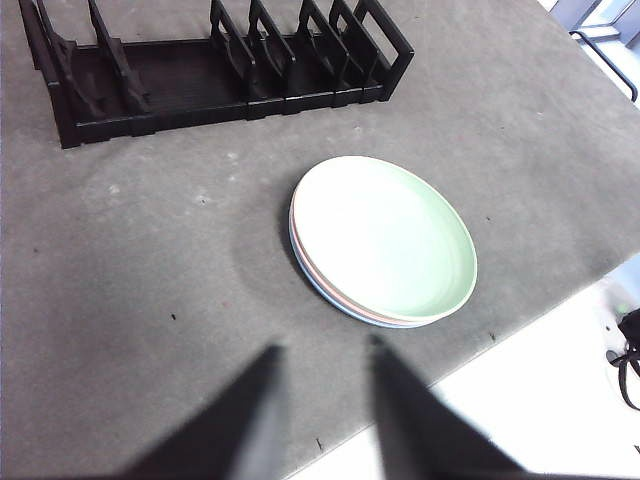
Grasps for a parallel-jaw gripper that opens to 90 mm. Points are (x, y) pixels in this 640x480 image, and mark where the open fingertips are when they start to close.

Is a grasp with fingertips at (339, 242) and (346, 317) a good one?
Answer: No

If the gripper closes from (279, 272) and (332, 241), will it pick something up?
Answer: Yes

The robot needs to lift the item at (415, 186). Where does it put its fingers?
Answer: [[351, 327], [377, 258]]

